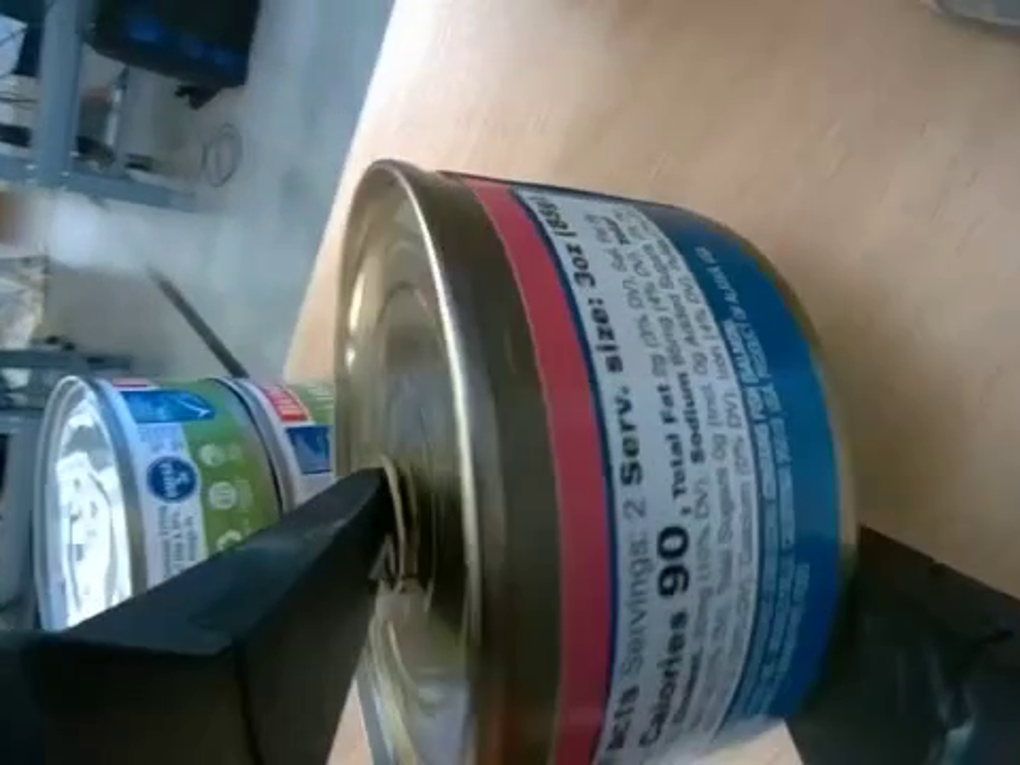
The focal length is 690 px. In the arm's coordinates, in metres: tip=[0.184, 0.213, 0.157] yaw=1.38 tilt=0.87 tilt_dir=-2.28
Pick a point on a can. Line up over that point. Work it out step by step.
Can: at (583, 385)
Where the gripper would land: (556, 508)
Error right in the image ≈ 0.028 m
Error up in the image ≈ 0.018 m
Image right, in the arm's axes = (cos(yaw), sin(yaw)) = (cos(1.38), sin(1.38)) = (0.190, 0.982)
Image up, in the arm's axes = (-sin(yaw), cos(yaw)) = (-0.982, 0.190)
Move = error right × image right + error up × image up = 0.028 × (0.190, 0.982) + 0.018 × (-0.982, 0.190) = (-0.012, 0.031) m
New position = tip + move = (0.184, 0.213) + (-0.012, 0.031) = (0.172, 0.244) m
Distance to move = √((-0.012)² + 0.031²) = 0.033 m
Already lined up (within 0.02 m)? 0.033 ≥ 0.02, so no
